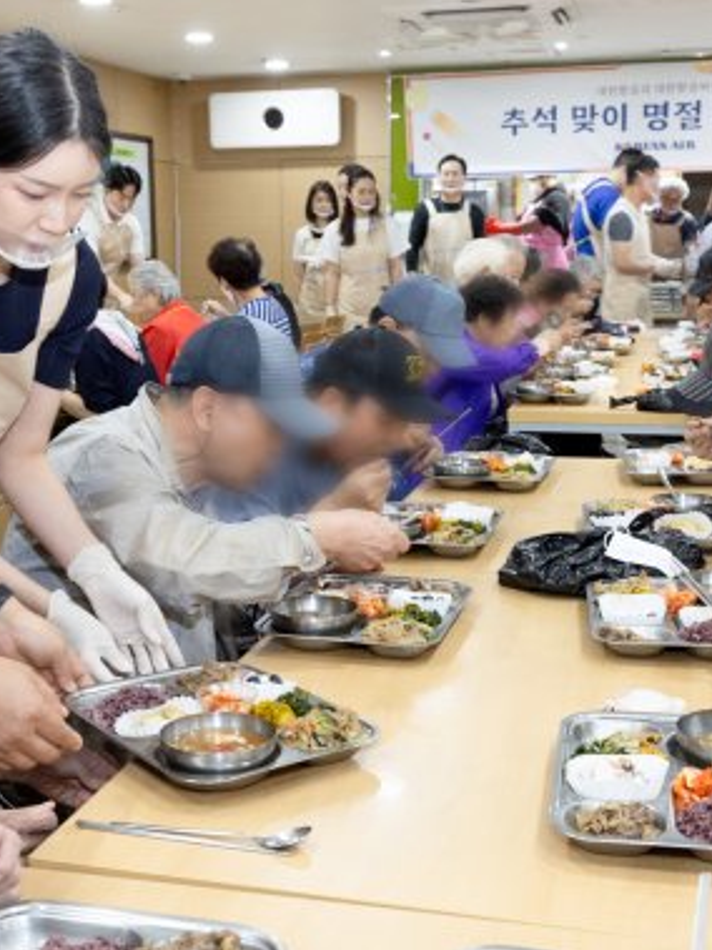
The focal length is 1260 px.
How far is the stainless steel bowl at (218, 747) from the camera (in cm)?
224.6
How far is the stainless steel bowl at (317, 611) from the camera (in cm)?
297.7
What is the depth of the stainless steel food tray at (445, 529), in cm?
390.7
